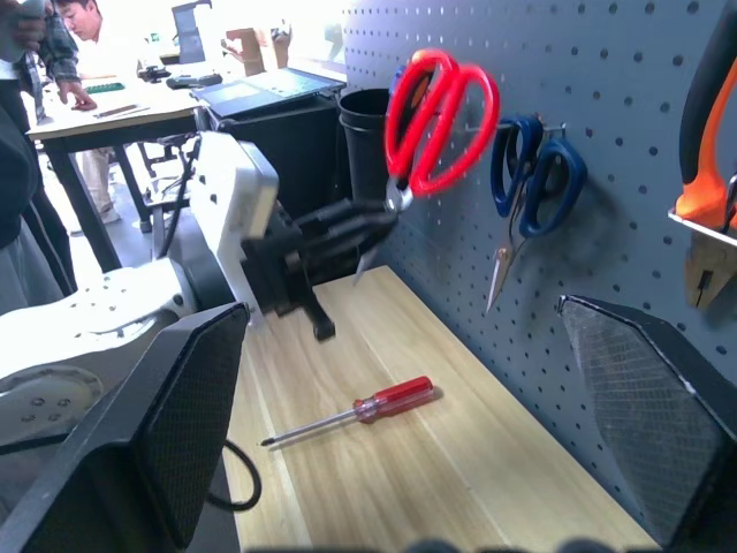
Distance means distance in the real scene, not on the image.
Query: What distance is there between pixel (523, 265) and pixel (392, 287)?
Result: Looks like 274 millimeters.
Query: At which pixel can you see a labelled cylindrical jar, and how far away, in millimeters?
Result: I don't see the labelled cylindrical jar anywhere in the frame.
